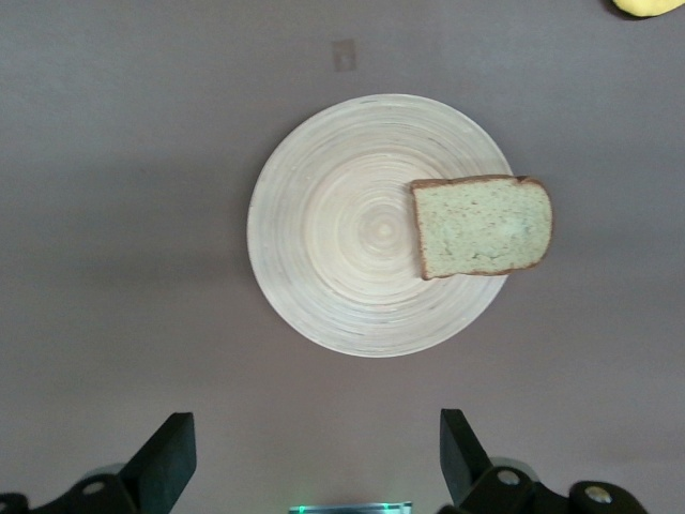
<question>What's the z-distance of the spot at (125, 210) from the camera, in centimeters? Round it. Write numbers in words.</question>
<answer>Forty-seven centimetres</answer>
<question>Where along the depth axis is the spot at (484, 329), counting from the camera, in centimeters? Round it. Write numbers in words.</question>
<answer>Fifty-five centimetres</answer>
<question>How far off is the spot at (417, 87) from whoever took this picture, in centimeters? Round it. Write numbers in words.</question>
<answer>Forty-four centimetres</answer>
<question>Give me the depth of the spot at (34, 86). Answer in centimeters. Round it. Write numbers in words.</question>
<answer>Forty-two centimetres</answer>
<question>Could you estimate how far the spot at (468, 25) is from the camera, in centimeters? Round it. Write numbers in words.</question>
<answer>Forty-two centimetres</answer>
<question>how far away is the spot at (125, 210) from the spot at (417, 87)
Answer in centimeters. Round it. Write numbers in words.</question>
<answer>Thirty-five centimetres</answer>
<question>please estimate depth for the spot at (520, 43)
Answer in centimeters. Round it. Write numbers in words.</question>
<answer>Forty-three centimetres</answer>
